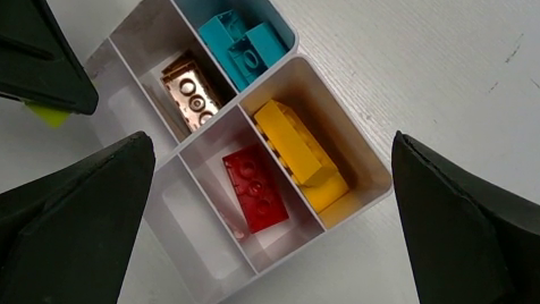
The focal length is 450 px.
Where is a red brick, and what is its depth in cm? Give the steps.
Position in the image: (255, 185)
Edge pixels: (239, 150), (270, 226)
Size in pixels = √((270 - 239)² + (226 - 150)²) = 82 px
True size ≈ 6.4 cm
Distance from the camera = focal length · true size / size in pixels = 450 · 6.4 / 82 = 35.1 cm
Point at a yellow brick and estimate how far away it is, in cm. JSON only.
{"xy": [296, 143], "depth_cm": 30.3}
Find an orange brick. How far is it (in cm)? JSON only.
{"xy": [194, 92], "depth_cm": 36.6}
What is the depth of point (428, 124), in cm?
38.7
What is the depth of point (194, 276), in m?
0.319
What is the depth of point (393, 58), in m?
0.399
